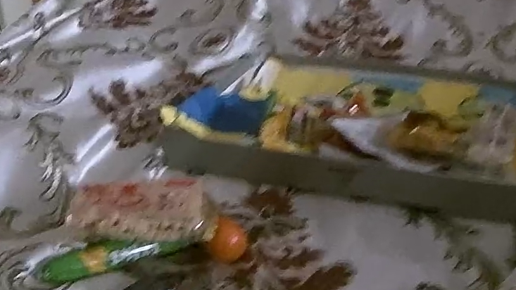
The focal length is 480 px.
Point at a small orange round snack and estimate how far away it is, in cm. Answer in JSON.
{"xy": [230, 242], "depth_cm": 31.9}
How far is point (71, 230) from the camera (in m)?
0.294
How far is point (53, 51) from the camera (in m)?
0.508
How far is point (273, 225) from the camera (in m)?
0.364
